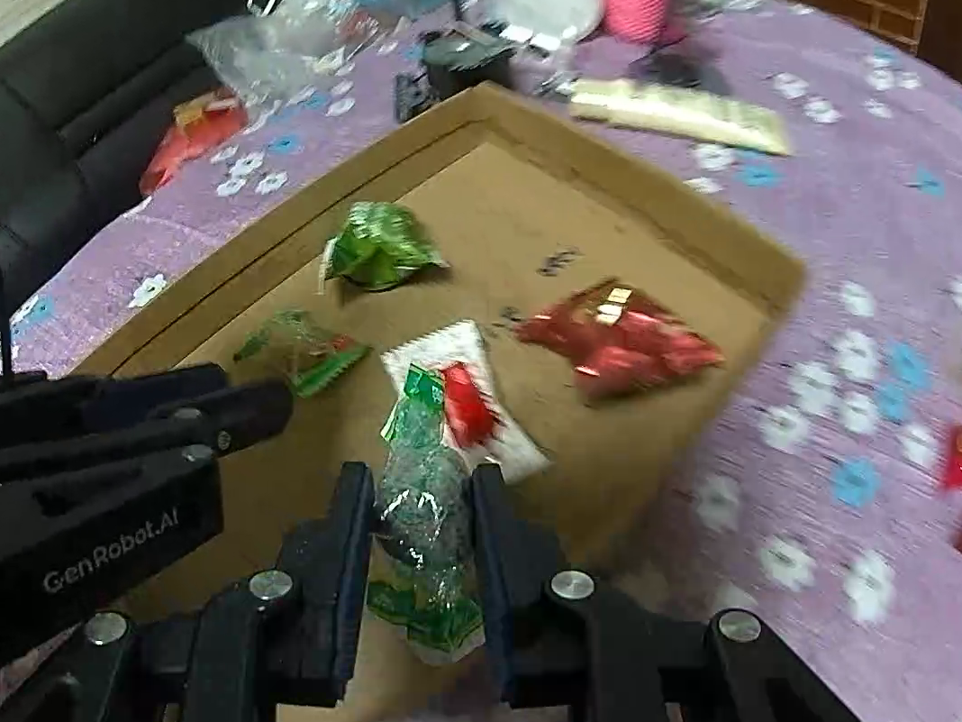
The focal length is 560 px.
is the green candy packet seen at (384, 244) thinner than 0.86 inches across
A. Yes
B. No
B
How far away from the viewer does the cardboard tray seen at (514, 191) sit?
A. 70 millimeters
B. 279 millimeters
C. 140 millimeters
B
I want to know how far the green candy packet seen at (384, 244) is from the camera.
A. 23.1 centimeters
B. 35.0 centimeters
A
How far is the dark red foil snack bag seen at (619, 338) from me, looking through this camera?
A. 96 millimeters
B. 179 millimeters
B
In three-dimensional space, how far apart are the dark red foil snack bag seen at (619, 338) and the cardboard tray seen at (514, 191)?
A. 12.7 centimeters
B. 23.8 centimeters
A
